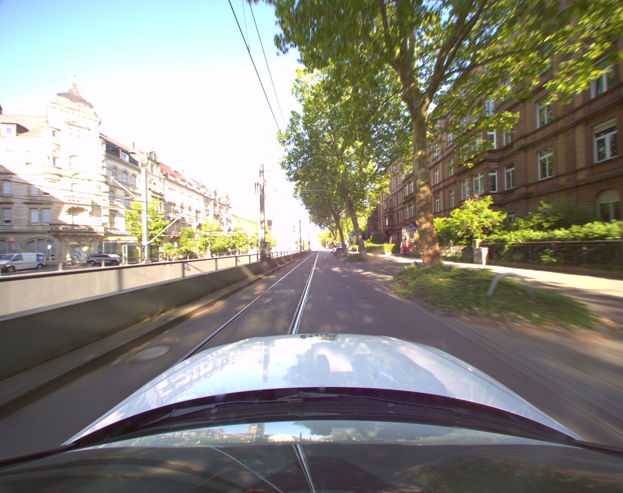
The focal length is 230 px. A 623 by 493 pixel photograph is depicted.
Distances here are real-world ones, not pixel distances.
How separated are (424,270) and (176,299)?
7345 millimetres

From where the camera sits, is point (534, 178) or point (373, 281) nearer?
point (373, 281)

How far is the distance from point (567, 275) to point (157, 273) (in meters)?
22.0

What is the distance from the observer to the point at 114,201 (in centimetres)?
3479

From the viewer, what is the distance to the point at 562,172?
606 inches

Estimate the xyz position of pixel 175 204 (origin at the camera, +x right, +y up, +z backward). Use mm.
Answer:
(-29873, 8484, -49553)

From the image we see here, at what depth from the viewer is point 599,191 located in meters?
13.4

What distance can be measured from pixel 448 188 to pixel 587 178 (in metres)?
15.3

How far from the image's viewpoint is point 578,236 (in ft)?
30.9

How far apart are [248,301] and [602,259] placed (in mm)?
12693

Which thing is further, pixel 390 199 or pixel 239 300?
pixel 390 199

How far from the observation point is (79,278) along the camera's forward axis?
11.1 meters

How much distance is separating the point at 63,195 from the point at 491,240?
45.6 metres

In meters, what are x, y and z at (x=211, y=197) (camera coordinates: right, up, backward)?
(-29.30, 13.06, -65.25)

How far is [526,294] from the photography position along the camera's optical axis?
469 cm

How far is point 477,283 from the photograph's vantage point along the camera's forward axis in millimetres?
5361

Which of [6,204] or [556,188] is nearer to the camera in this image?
[556,188]

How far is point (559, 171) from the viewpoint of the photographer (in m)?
15.6

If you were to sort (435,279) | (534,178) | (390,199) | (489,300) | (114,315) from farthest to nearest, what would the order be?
(390,199) > (534,178) > (435,279) > (489,300) > (114,315)

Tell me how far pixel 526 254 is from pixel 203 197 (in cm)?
6558

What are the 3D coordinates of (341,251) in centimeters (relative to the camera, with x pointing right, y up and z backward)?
(432, -105, -3853)

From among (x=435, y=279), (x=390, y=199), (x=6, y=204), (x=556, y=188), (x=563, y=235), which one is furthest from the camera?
(x=390, y=199)

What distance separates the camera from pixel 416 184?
8.93 m
